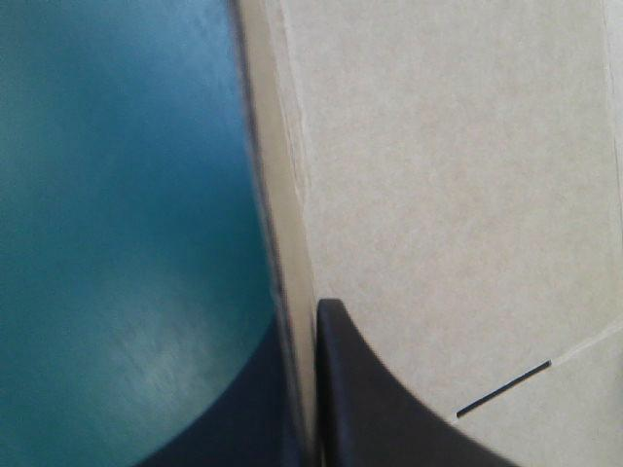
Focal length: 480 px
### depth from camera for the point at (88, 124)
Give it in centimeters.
Looks like 24.1 centimeters.

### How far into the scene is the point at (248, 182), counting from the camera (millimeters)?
About 247 millimeters.

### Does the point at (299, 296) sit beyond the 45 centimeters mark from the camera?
no

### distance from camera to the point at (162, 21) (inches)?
Close to 9.3 inches.

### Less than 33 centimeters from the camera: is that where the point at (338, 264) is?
yes

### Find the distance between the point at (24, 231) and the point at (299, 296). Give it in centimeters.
That's roughly 14.3 centimeters.

